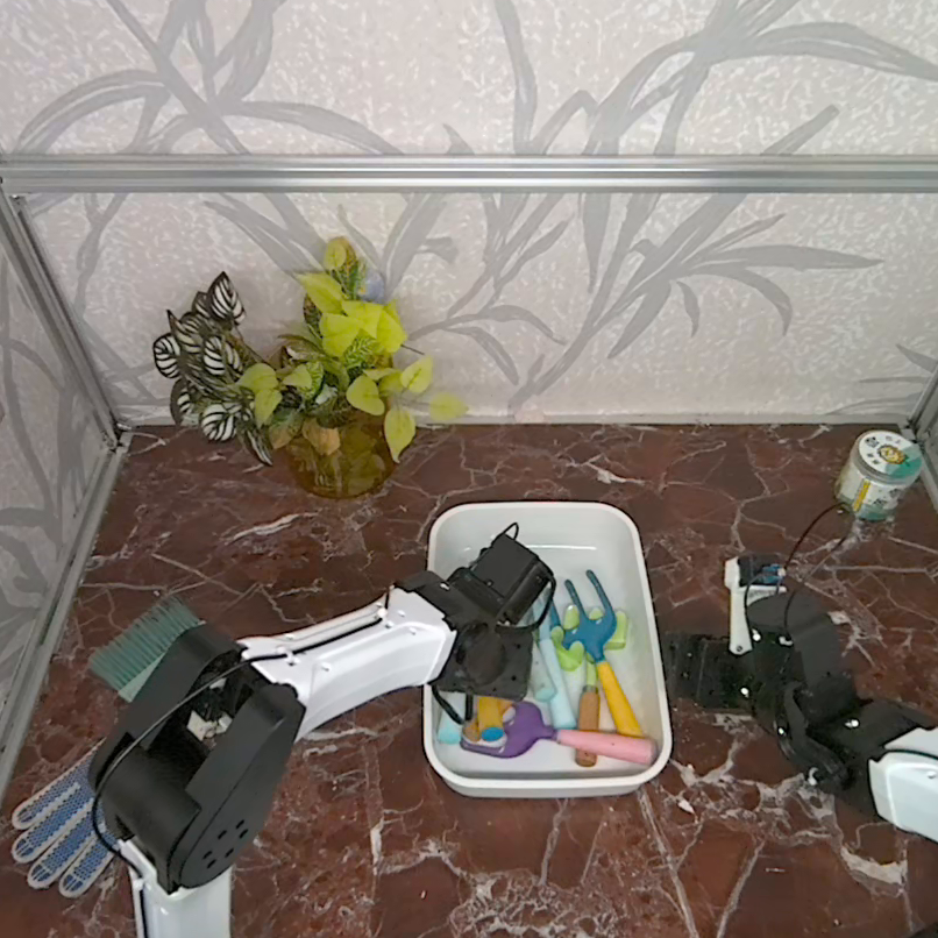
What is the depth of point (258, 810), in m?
0.509
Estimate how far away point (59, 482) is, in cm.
115.3
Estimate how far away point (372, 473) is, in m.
1.156
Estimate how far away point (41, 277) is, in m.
1.040
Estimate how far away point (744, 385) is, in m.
1.232
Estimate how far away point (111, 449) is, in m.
1.248
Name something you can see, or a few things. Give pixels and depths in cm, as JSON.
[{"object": "potted plant amber vase", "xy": [331, 406], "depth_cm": 101.5}, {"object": "green rake wooden handle", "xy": [573, 651], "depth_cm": 97.1}]
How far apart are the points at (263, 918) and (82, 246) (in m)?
0.798
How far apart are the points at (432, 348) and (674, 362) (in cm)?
34.0
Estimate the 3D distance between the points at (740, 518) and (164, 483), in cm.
77.3
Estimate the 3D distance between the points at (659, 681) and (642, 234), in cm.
53.7
